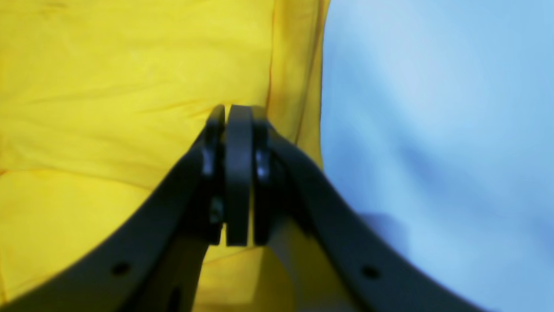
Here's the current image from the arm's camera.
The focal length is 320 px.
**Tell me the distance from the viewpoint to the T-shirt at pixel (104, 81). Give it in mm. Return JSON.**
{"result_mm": 205}

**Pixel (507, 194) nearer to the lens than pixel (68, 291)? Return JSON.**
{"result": false}

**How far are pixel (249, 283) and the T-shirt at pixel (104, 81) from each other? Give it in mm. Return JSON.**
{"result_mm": 166}

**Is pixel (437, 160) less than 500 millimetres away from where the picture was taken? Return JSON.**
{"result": true}

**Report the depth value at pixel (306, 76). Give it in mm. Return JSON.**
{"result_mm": 192}

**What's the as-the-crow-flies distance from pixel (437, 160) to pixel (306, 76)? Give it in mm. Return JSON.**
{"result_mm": 89}

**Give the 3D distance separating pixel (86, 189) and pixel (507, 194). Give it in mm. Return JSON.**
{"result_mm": 260}

